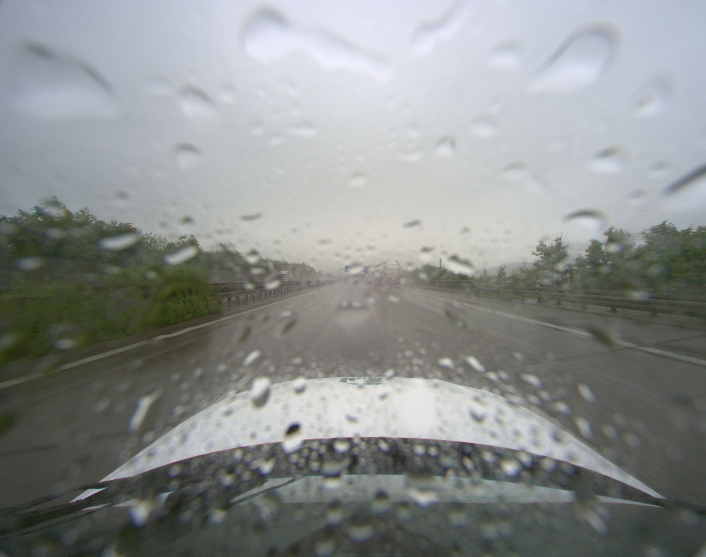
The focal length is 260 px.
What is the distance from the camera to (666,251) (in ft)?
40.4

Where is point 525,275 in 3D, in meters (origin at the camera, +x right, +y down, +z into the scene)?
(18.76, -0.19, 29.58)

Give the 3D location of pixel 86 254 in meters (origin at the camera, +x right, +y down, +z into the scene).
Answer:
(-27.93, -2.31, 27.20)

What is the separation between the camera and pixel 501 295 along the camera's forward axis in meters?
17.8

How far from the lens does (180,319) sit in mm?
9562

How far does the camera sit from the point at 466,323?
8.48m

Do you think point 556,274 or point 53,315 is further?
point 556,274

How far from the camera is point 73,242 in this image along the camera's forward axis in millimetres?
27661

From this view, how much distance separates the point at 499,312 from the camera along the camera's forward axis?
36.0ft

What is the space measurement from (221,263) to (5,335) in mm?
55520

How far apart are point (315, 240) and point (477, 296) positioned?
4510cm

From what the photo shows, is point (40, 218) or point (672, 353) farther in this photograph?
point (40, 218)

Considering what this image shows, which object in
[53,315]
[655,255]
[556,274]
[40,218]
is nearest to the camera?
[53,315]

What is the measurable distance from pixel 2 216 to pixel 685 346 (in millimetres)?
42595

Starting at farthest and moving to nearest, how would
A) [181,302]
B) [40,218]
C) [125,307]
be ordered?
1. [40,218]
2. [181,302]
3. [125,307]

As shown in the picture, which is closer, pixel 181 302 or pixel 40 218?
pixel 181 302

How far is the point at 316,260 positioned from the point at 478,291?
144 ft

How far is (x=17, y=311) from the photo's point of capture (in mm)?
5352

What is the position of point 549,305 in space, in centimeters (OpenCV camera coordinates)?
(922, 136, 1271)

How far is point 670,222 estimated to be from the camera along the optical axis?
1402cm

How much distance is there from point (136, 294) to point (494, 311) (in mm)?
13320

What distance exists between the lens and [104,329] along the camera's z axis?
6656mm

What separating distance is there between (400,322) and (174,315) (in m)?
25.0
